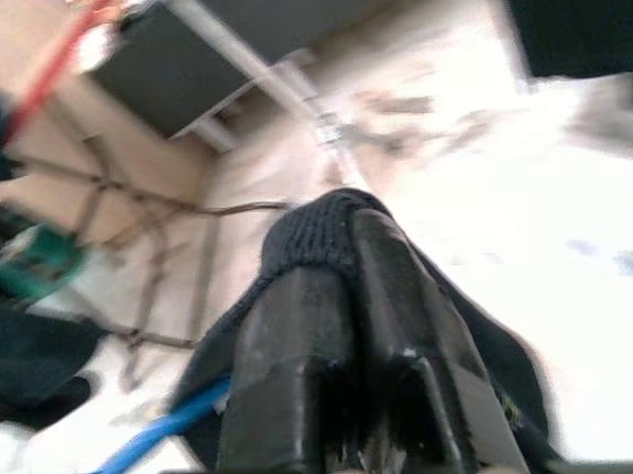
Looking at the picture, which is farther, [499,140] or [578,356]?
[499,140]

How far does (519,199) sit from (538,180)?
54mm

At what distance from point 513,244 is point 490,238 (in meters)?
0.048

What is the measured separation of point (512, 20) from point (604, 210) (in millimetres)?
374

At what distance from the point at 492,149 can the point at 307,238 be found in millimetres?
1022

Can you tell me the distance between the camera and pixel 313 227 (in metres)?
0.077

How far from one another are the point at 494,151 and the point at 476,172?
6.3 centimetres

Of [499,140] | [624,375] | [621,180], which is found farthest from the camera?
[499,140]

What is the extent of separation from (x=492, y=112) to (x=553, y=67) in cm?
25.5

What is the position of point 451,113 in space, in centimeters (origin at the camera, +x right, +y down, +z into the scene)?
(34.8, -31.7, 113.4)

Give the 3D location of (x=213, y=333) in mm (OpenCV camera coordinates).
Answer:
(-21, 20, 91)

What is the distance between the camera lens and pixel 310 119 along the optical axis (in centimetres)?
84.3

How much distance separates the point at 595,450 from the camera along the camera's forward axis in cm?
61.7

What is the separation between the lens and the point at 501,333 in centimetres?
11.1

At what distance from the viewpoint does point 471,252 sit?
0.893 m

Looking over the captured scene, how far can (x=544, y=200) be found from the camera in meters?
0.860

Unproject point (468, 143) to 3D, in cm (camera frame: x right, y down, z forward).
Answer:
(36.0, -22.2, 104.6)

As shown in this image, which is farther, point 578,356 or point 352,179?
point 352,179

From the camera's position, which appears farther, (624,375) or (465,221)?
(465,221)

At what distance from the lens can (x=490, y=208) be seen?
918mm

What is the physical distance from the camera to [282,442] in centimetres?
6.1

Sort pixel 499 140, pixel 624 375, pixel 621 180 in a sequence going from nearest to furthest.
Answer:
1. pixel 624 375
2. pixel 621 180
3. pixel 499 140

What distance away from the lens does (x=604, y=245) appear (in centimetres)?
75.7
